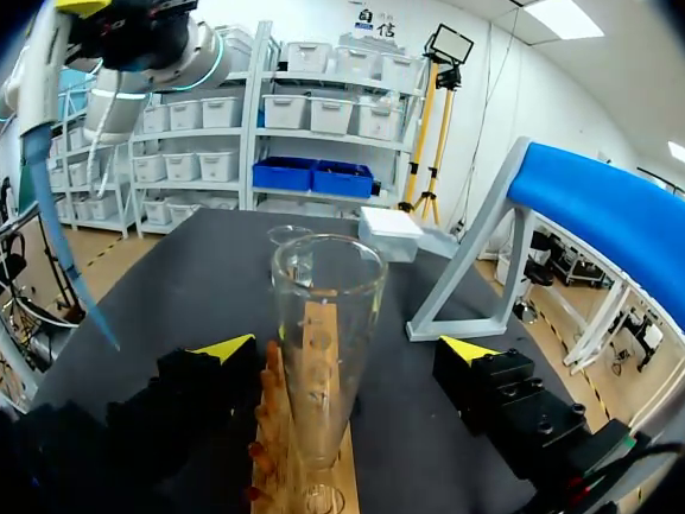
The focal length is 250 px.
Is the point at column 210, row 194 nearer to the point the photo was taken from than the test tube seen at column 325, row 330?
No.
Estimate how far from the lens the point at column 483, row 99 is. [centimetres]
181.9 cm.
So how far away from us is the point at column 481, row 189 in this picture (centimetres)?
229.1 cm.
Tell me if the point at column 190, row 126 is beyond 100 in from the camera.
No.
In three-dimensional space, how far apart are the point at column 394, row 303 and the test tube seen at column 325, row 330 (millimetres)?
320 mm.
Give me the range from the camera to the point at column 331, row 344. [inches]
2.6 in.
